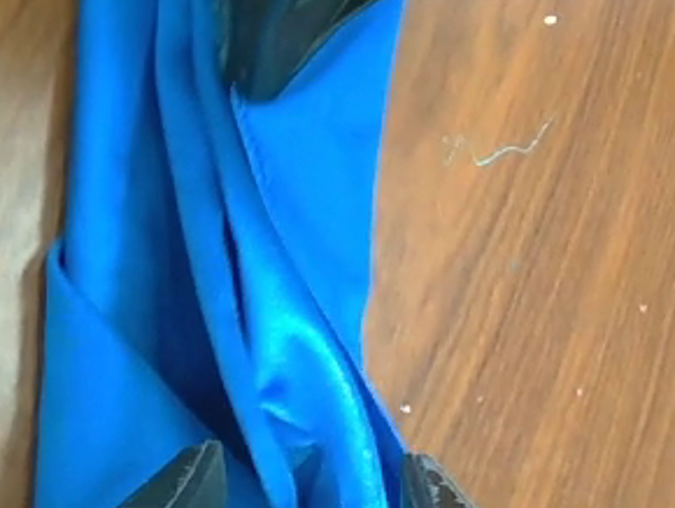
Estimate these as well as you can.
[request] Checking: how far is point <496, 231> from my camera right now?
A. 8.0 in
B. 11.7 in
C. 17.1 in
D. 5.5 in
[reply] B
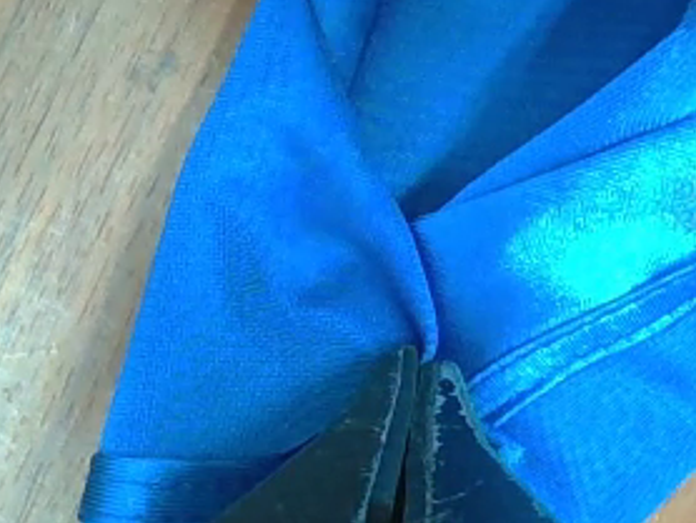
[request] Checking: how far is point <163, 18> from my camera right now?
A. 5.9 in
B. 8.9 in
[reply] A
